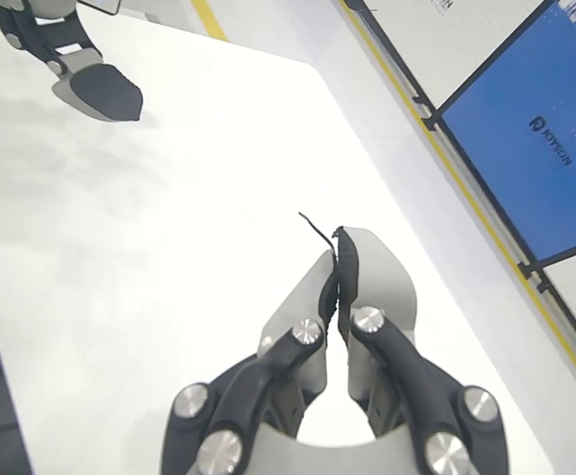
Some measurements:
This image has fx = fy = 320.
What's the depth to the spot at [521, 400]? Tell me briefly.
The camera is 1.33 meters from the spot at [521, 400].
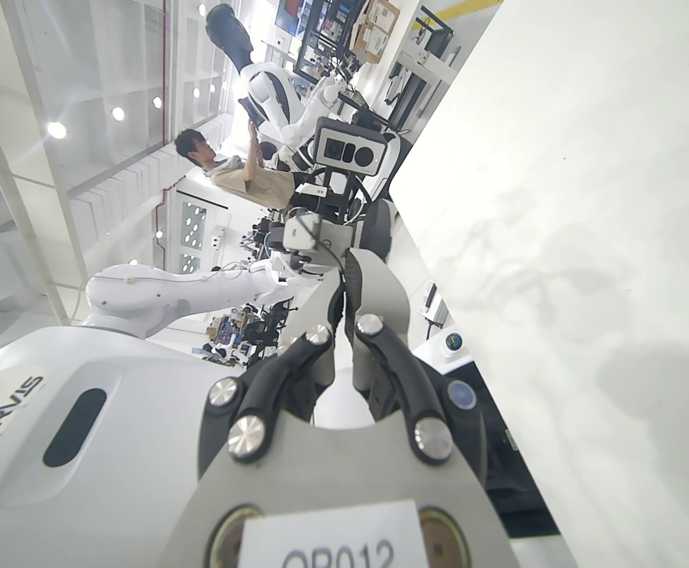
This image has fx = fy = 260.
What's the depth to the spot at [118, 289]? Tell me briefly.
The camera is 0.41 meters from the spot at [118, 289].
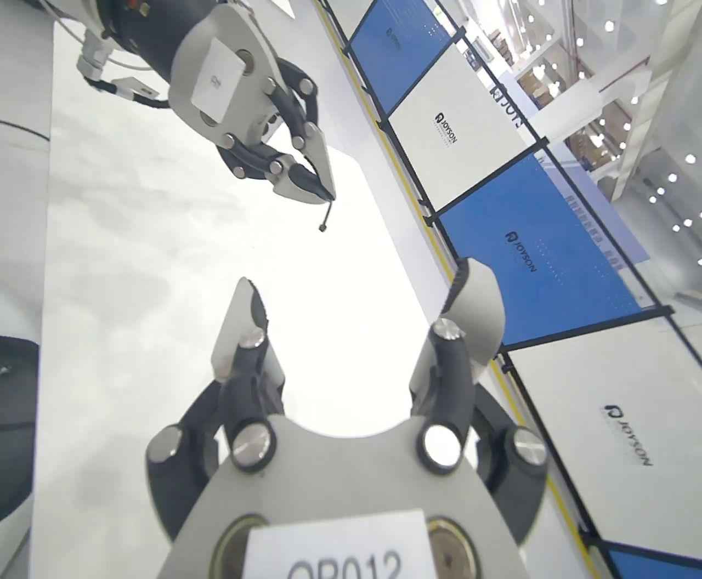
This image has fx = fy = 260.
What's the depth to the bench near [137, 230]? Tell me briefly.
The camera is 0.27 meters from the bench near [137, 230].
